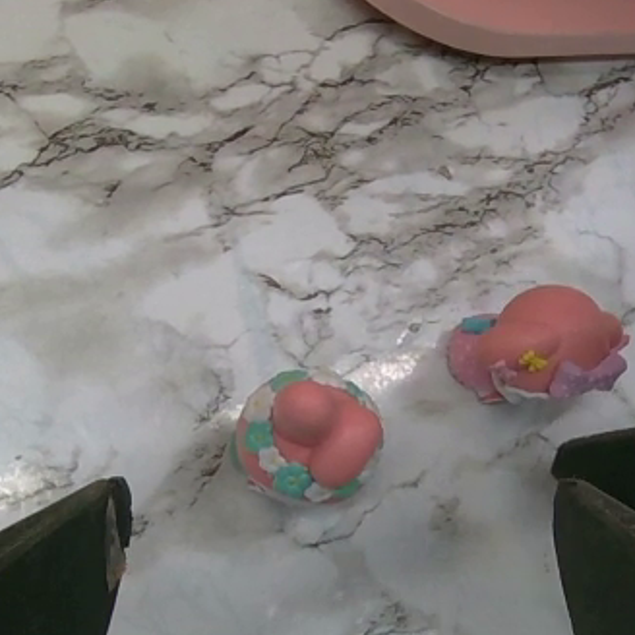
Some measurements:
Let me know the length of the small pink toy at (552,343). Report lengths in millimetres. 64
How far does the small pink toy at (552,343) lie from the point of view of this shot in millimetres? 240
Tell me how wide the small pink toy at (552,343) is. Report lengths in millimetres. 36
